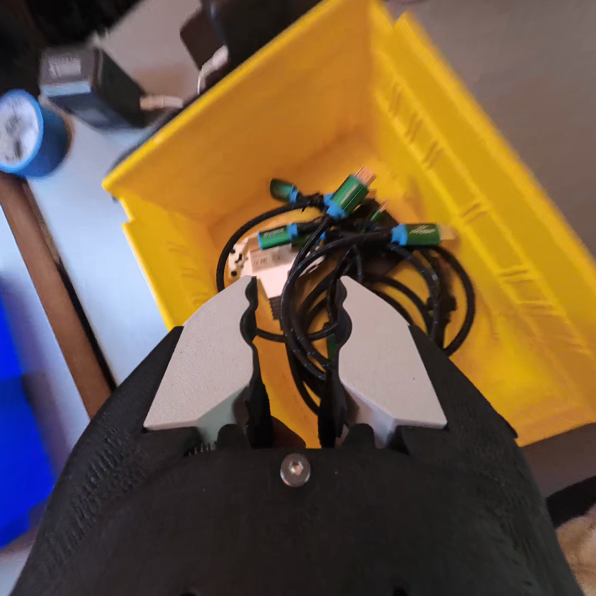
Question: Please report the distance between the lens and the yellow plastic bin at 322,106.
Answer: Approx. 0.20 meters

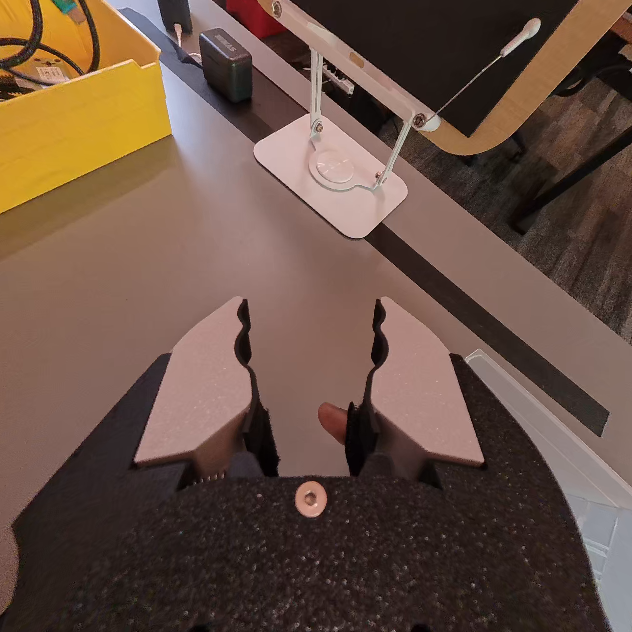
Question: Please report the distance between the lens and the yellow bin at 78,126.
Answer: Approx. 0.30 meters

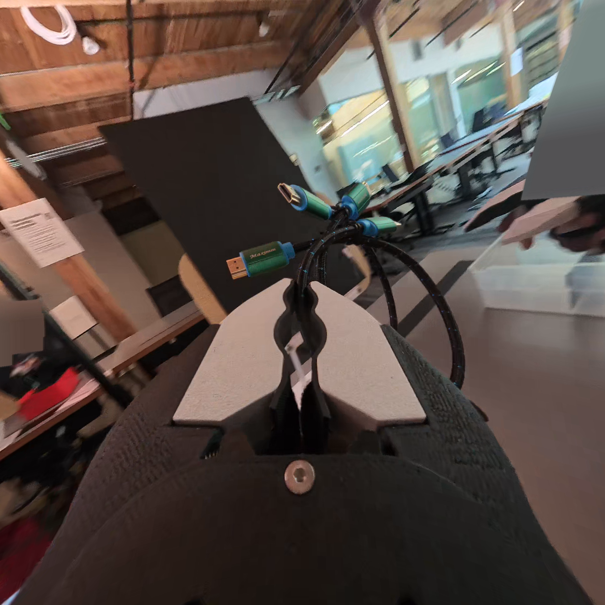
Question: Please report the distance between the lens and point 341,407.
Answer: Approx. 0.07 meters

